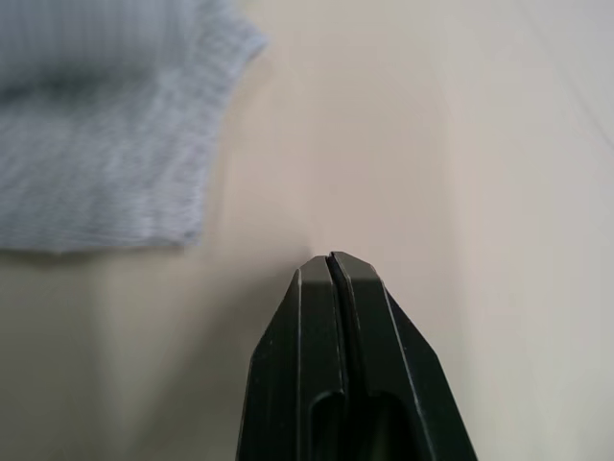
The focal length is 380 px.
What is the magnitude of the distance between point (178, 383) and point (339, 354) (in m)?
0.044

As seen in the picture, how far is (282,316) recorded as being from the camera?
2.69 inches

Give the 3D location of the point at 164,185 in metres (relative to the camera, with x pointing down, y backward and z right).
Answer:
(-0.010, -0.087, -0.033)

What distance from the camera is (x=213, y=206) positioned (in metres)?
0.093

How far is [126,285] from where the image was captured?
0.085 m

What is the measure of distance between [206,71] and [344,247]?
61 mm

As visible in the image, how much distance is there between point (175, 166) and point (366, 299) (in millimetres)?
54

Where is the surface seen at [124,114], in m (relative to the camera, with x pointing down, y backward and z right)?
(-0.026, -0.086, -0.042)

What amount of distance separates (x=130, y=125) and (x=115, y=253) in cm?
3.0

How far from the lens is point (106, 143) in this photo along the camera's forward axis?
84mm

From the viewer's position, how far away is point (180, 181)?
0.292ft

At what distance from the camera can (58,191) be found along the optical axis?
0.258ft

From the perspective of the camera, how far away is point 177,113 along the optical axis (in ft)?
0.299

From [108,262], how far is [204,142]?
3.6 centimetres

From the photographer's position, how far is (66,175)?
0.079 m

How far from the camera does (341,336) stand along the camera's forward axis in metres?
0.065

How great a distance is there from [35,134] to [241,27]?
58 millimetres

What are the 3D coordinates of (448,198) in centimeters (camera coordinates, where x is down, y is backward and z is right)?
(-1.1, -13.5, 5.1)
